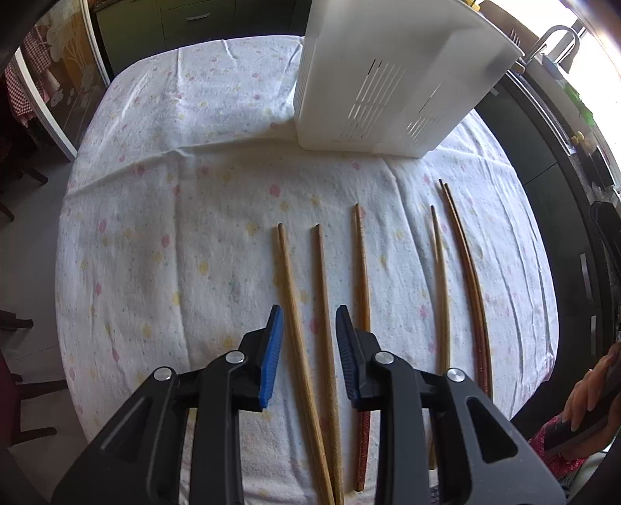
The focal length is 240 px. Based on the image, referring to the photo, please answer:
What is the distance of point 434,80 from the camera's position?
4.38 inches

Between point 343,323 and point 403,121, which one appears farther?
point 403,121

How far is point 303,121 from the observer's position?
155 mm

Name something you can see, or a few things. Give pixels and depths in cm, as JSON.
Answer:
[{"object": "white utensil caddy", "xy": [388, 78], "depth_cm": 11.4}, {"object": "cloth-covered tabletop", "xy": [174, 194], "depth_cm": 15.4}]

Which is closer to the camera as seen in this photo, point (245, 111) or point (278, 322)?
point (278, 322)

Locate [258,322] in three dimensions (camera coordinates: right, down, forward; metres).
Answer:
(-0.031, 0.042, 0.142)

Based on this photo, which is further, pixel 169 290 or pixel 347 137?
pixel 347 137

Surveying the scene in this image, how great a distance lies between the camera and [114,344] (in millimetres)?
116

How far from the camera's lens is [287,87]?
20.9 cm

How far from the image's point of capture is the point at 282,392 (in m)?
0.132

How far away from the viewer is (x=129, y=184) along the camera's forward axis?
14.9cm

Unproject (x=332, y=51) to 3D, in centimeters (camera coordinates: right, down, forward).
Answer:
(1.3, -11.1, 9.5)

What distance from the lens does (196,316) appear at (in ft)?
0.444

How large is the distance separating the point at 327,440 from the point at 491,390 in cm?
16.7

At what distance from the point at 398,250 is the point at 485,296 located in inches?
4.38

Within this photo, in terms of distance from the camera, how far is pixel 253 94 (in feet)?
0.649

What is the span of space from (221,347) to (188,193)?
4.36 inches

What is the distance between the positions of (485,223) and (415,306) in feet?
0.469
